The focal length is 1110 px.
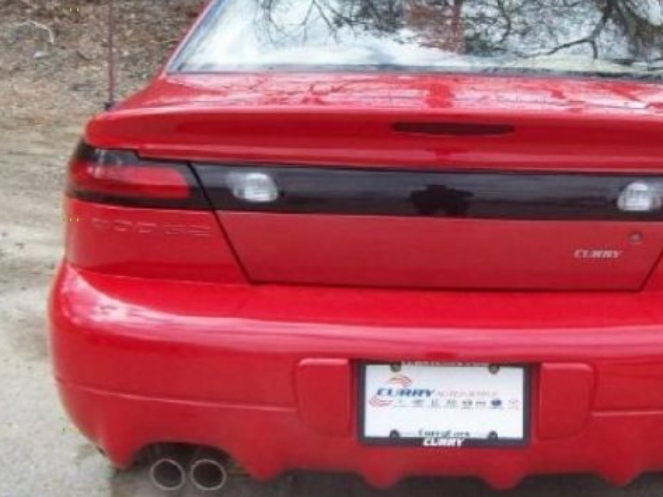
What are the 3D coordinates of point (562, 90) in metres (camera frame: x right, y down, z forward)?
(0.56, -0.39, 2.68)

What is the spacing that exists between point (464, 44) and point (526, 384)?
3.75ft

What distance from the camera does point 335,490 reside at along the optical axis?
10.8 feet

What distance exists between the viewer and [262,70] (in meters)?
2.95

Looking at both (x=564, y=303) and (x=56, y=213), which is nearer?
(x=564, y=303)

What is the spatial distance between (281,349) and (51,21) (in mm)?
9676

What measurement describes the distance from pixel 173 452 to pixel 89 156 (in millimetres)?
714

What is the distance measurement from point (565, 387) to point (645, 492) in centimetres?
110

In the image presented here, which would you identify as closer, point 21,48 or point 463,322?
point 463,322

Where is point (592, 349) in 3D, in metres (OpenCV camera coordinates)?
(0.55, 0.21, 2.31)

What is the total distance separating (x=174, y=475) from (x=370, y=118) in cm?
99

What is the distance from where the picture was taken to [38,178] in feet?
22.7

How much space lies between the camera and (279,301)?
2435mm

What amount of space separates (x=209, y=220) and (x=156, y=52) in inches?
359

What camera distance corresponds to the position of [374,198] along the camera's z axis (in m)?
2.40

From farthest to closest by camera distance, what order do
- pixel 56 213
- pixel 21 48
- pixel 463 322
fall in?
1. pixel 21 48
2. pixel 56 213
3. pixel 463 322

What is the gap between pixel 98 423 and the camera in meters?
2.55

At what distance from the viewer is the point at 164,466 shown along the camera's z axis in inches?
106

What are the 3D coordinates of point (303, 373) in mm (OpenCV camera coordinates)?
(-56, 260, 2351)

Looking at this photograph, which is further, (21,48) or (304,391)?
(21,48)

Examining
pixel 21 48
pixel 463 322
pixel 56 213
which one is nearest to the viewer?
pixel 463 322

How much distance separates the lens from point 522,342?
7.59 ft

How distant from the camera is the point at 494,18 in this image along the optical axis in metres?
3.24
